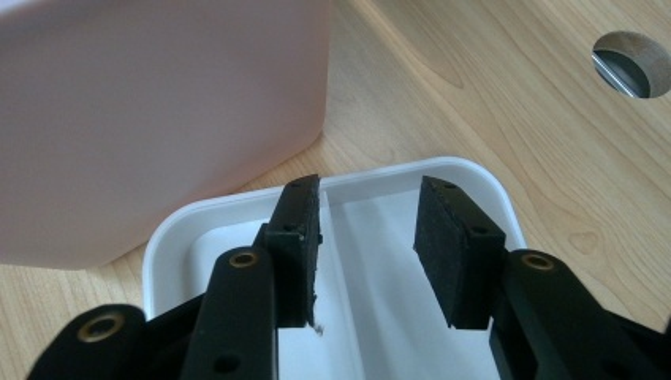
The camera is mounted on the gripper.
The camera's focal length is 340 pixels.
<question>How far is the white tray at pixel (483, 186) to the point at (589, 133)?</question>
<answer>The Euclidean distance from the white tray at pixel (483, 186) to the point at (589, 133) measures 8.8 cm.</answer>
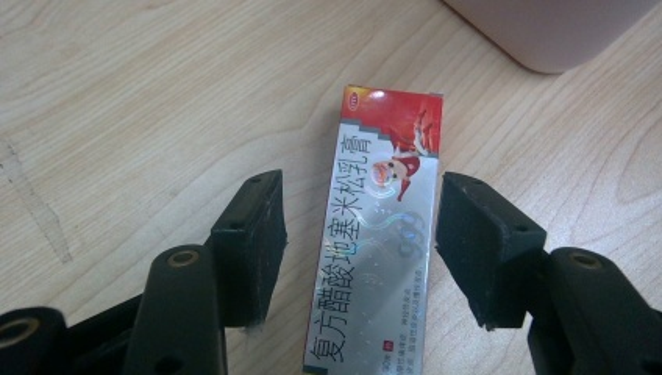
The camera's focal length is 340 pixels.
<question>How far is the bench at pixel (117, 94) to the red-and-silver ointment carton at pixel (375, 235)?</question>
<answer>The Euclidean distance from the bench at pixel (117, 94) to the red-and-silver ointment carton at pixel (375, 235) measures 14.5 cm.</answer>
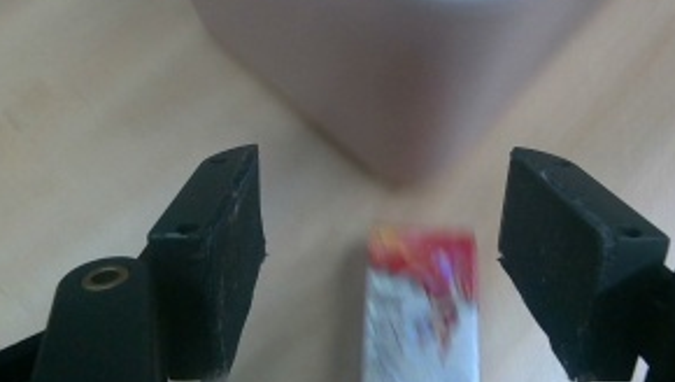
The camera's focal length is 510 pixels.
<question>How far is the point at (613, 26) to the packet at pixel (422, 345)?</question>
<answer>The Euclidean distance from the point at (613, 26) to the packet at pixel (422, 345) measures 18.1 cm.</answer>
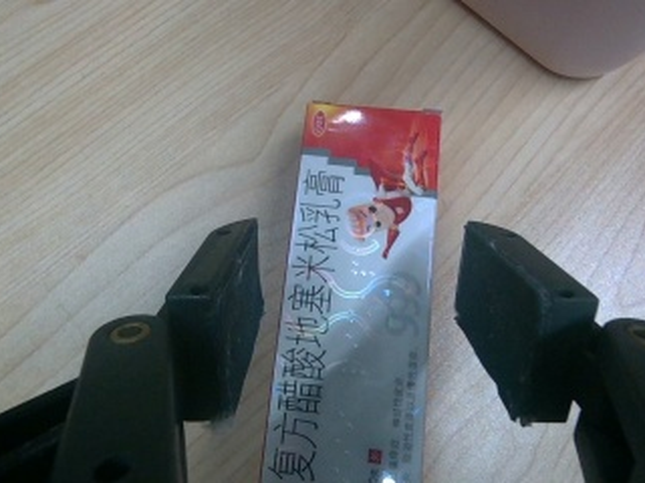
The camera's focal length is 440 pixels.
<question>How far is the ointment carton at pixel (357, 333) to the point at (641, 194)?</question>
<answer>The Euclidean distance from the ointment carton at pixel (357, 333) to the point at (641, 194) measures 10.7 cm.</answer>
